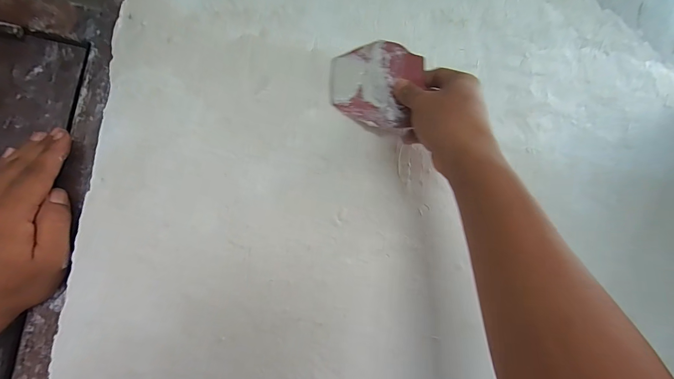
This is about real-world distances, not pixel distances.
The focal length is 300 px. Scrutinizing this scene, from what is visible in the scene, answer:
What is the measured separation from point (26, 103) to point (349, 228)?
13.13 inches

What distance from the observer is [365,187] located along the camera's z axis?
1.099ft

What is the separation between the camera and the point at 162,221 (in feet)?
0.89

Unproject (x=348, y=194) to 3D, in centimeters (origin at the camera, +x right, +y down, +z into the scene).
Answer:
(1.2, 0.5, 32.9)

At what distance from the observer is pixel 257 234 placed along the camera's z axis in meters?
0.30

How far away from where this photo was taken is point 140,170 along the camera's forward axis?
0.895ft

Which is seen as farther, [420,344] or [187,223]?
[420,344]

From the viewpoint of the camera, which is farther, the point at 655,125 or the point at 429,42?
the point at 655,125

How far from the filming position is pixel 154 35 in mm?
292

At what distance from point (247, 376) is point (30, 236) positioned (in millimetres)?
210

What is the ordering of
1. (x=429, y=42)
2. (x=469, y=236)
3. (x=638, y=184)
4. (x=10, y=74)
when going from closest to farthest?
1. (x=469, y=236)
2. (x=10, y=74)
3. (x=429, y=42)
4. (x=638, y=184)

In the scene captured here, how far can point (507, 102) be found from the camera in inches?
15.72

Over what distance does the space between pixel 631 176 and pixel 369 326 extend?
1.433ft

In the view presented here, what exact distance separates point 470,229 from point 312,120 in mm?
192

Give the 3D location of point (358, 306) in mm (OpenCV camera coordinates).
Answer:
(22, 121, 315)

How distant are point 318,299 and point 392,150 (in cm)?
18.1

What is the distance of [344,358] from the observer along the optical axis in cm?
30.4

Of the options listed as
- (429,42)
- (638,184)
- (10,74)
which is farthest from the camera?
(638,184)

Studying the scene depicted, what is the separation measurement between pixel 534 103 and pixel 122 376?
54.5 centimetres

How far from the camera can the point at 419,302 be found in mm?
334

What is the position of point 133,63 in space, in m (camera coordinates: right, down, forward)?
(-0.188, -0.117, 0.282)

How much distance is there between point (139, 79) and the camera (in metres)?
0.28

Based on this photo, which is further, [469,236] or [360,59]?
[360,59]
